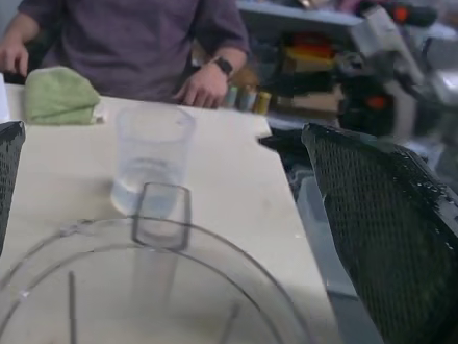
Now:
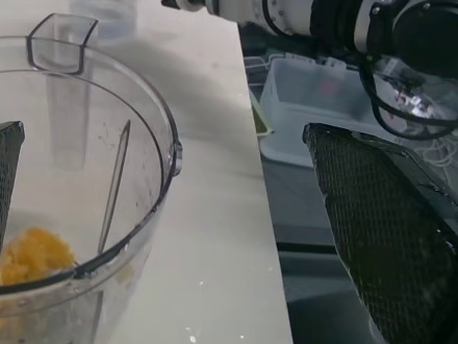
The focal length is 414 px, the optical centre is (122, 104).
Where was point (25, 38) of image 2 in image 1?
[132, 217]
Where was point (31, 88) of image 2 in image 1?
[133, 262]
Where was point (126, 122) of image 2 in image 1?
[232, 304]
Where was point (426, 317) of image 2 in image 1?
on the gripper
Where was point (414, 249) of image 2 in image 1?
on the gripper
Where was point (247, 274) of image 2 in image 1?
out of view
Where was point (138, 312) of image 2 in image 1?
out of view
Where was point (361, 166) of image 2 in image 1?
on the gripper
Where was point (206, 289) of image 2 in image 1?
out of view
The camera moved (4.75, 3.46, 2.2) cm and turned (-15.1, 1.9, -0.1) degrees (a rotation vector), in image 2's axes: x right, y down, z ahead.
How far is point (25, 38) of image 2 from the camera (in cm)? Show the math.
Same point in image 1: (132, 217)
Lens distortion: small
Corrected for the turn = (132, 217) rotated by (15.1, -1.9, 0.1) degrees = (118, 105)
Shift in x = 118 − 25 = 93 px
Pixels from centre = 118 − 122 = -4 px
Depth = (focal length × move right − pixels from centre × move ahead) / shift = (414 × 4.75 − (-4) × 2.2) / 93 = (1966.5 − (-8.8)) / 93 = 1975.3 / 93 = 21.2 cm
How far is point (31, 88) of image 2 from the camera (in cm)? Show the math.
Same point in image 1: (133, 262)
Lens distortion: small
Corrected for the turn = (133, 262) rotated by (15.1, -1.9, 0.1) degrees = (119, 146)
Shift in x = 119 − 31 = 88 px
Pixels from centre = 119 − 122 = -3 px
Depth = (focal length × move right − pixels from centre × move ahead) / shift = (414 × 4.75 − (-3) × 2.2) / 88 = (1966.5 − (-6.6)) / 88 = 1973.1 / 88 = 22.4 cm
